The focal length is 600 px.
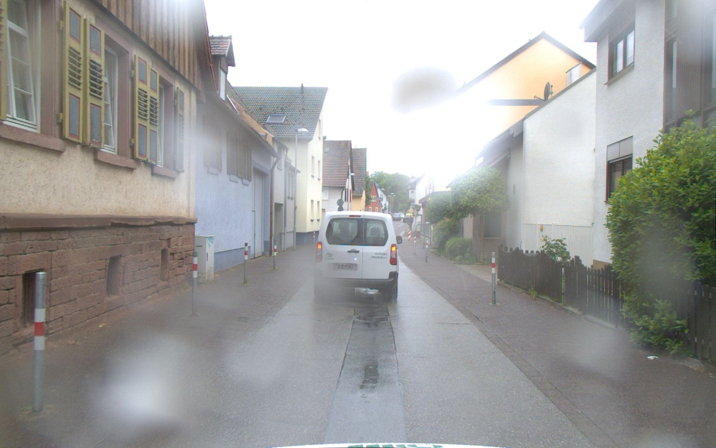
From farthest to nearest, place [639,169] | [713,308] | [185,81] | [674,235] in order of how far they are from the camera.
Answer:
[185,81] > [639,169] > [674,235] > [713,308]

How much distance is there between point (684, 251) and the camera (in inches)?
260

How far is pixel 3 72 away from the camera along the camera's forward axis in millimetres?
5607

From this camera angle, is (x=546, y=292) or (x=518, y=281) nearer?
(x=546, y=292)

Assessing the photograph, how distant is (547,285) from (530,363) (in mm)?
5286

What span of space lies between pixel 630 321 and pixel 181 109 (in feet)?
28.1

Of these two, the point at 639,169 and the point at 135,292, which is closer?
the point at 639,169

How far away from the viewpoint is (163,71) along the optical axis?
35.0 feet

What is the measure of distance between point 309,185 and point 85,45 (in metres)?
31.1

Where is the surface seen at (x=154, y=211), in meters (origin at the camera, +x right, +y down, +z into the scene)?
(-3.56, -0.15, 10.22)

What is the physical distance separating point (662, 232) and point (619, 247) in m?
0.84

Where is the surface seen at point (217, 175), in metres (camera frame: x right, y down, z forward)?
(-4.03, -1.17, 16.64)

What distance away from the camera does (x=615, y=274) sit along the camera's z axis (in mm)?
8494

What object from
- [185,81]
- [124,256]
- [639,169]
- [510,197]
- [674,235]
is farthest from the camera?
[510,197]

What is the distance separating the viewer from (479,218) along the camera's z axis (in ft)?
89.8

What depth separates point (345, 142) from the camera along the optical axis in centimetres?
6585

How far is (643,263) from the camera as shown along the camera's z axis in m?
7.18

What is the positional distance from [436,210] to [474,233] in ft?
31.4

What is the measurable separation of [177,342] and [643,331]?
19.1ft

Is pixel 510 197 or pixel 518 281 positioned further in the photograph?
pixel 510 197

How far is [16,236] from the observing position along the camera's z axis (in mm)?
5894

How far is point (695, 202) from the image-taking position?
6605mm

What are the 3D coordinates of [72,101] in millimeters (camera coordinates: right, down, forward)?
(-3372, -1312, 6962)
